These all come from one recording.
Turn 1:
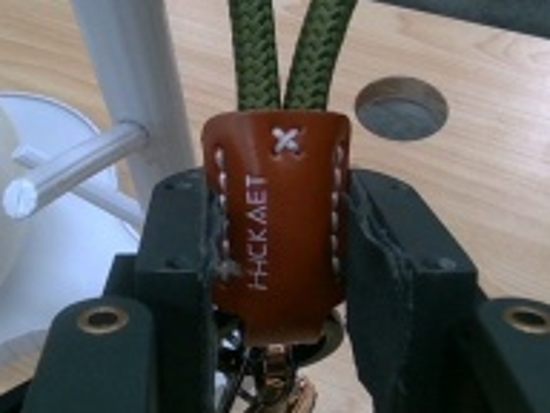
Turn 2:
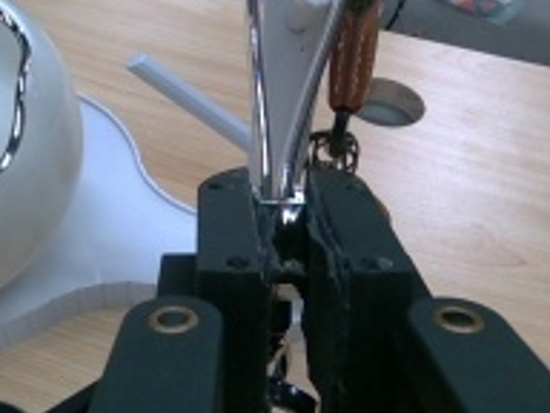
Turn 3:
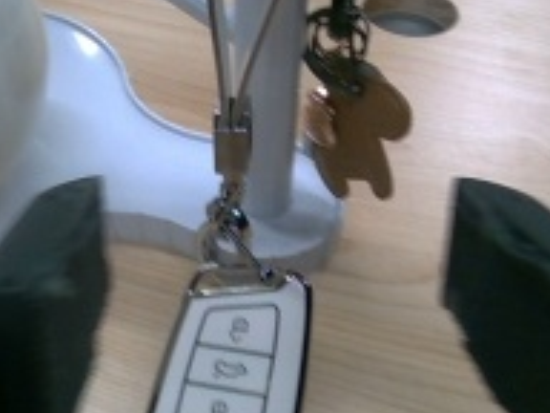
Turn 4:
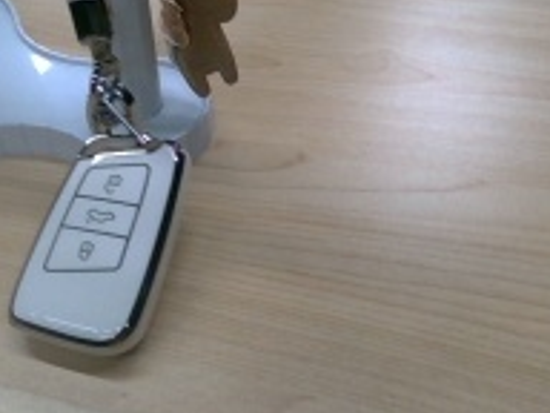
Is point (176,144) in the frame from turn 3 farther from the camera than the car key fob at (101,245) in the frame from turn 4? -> Yes
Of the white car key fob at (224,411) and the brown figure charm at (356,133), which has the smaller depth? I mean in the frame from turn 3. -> white car key fob
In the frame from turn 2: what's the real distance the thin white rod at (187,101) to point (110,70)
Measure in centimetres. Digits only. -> 19.6
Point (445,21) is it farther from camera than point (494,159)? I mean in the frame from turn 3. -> Yes
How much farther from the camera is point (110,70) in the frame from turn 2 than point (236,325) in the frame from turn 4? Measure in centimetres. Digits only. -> 18.6
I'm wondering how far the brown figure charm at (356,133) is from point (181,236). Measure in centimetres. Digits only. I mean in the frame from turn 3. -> 7.0
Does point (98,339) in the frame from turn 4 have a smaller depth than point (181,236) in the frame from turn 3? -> Yes
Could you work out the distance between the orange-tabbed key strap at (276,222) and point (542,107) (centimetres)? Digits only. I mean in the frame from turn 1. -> 29.5
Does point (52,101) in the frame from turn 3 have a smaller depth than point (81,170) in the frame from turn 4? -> No
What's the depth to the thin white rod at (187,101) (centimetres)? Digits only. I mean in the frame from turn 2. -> 19.9
